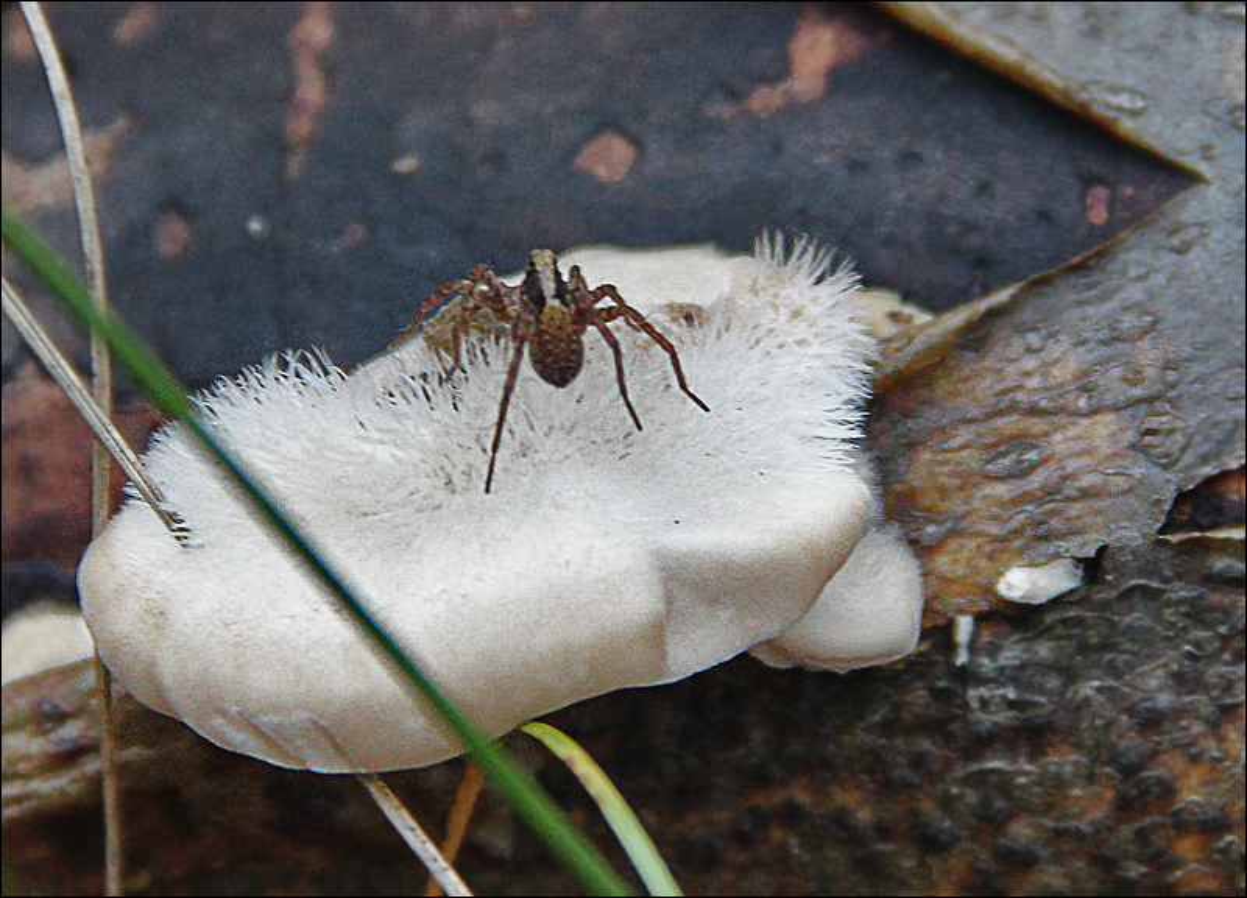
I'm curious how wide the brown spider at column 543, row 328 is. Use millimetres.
~12 millimetres.

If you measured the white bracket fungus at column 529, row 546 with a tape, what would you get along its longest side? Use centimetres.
~3.6 centimetres.

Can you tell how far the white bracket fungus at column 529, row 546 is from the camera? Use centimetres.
~7.5 centimetres.

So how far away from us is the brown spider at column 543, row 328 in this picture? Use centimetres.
~7.6 centimetres.

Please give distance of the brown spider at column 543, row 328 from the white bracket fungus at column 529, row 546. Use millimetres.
~10 millimetres.

